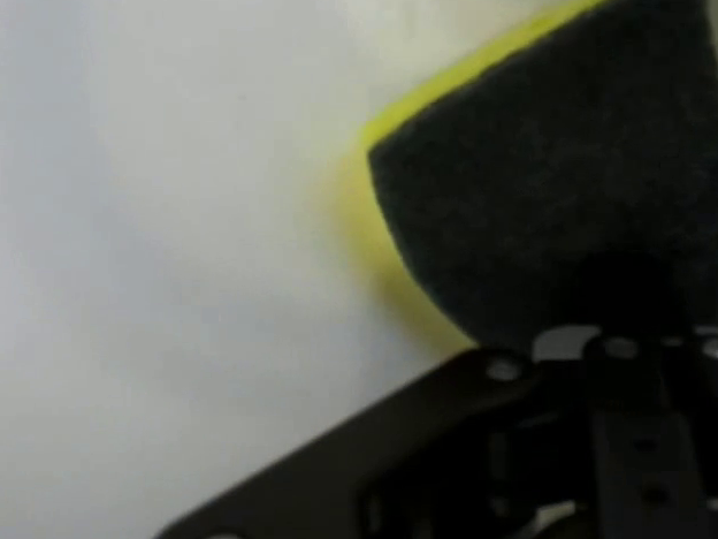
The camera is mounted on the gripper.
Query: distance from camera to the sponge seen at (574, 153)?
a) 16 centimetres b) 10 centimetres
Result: a) 16 centimetres
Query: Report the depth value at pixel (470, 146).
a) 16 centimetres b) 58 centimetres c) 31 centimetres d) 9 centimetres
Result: a) 16 centimetres
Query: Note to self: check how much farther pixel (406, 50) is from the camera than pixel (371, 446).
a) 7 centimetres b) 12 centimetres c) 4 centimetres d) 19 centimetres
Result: a) 7 centimetres
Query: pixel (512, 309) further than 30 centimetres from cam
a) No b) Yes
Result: a) No
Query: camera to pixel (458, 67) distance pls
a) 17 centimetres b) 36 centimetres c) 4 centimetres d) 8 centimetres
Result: a) 17 centimetres
